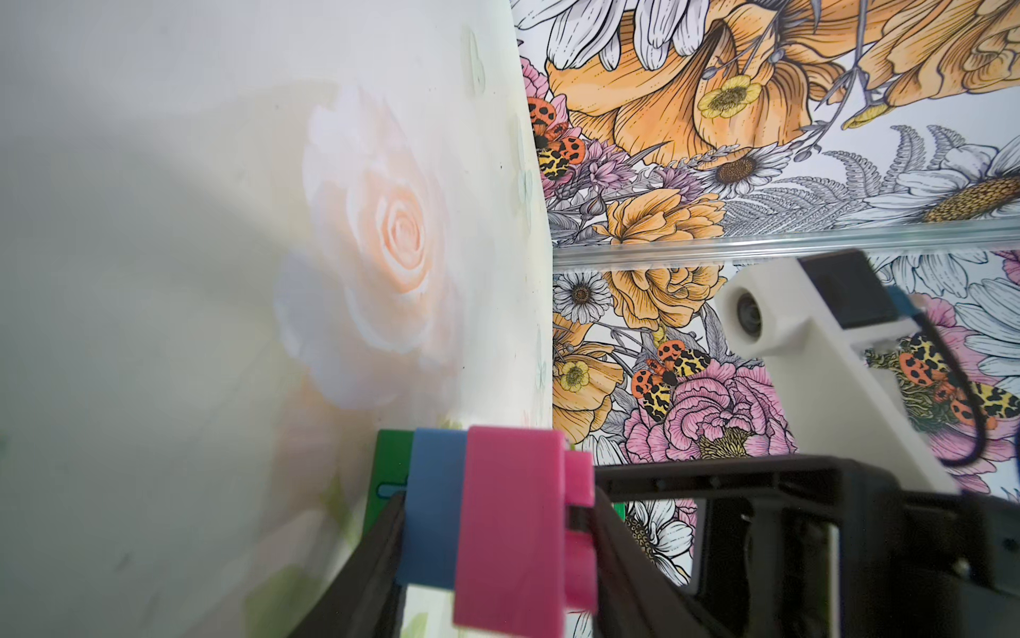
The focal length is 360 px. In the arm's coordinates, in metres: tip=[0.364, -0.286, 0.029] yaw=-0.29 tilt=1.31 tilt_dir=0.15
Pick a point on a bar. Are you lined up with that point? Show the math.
Bar: pixel (436, 498)
Going straight down, the gripper lands at: (402, 494)
Gap right in the picture ≈ -0.018 m (as if seen from straight overhead; perspective puts the point's pixel right of the landing spot)
Gap up in the picture ≈ 0.011 m
Picture right, in the arm's axes = (cos(yaw), sin(yaw)) = (cos(-0.29), sin(-0.29)) = (0.958, -0.286)
Picture up, in the arm's axes = (-sin(yaw), cos(yaw)) = (0.286, 0.958)
Move = gap right · picture right + gap up · picture up = -0.018 · (0.958, -0.286) + 0.011 · (0.286, 0.958) = (-0.014, 0.016) m
New position = tip + move = (0.364, -0.286) + (-0.014, 0.016) = (0.350, -0.270) m
Distance to move = √((-0.014)² + 0.016²) = 0.021 m
Lined up (within 0.02 m)? 0.021 ≥ 0.02, so no
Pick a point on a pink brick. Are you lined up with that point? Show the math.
Pink brick: pixel (513, 525)
Going straight down, the gripper lands at: (402, 494)
Gap right in the picture ≈ -0.021 m (as if seen from straight overhead; perspective puts the point's pixel right of the landing spot)
Gap up in the picture ≈ 0.010 m (as if seen from straight overhead; perspective puts the point's pixel below the landing spot)
Picture right, in the arm's axes = (cos(yaw), sin(yaw)) = (cos(-0.29), sin(-0.29)) = (0.958, -0.286)
Picture up, in the arm's axes = (-sin(yaw), cos(yaw)) = (0.286, 0.958)
Move = gap right · picture right + gap up · picture up = -0.021 · (0.958, -0.286) + 0.010 · (0.286, 0.958) = (-0.017, 0.016) m
New position = tip + move = (0.364, -0.286) + (-0.017, 0.016) = (0.347, -0.270) m
Distance to move = √((-0.017)² + 0.016²) = 0.023 m
Lined up (within 0.02 m)? 0.023 ≥ 0.02, so no
